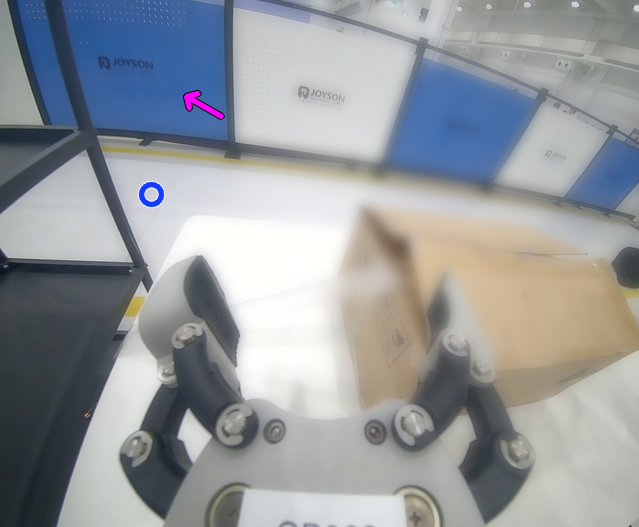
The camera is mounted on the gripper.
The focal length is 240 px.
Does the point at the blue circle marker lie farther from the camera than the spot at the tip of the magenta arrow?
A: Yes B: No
B: No

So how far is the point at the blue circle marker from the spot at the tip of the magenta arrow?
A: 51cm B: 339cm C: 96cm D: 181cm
C: 96cm

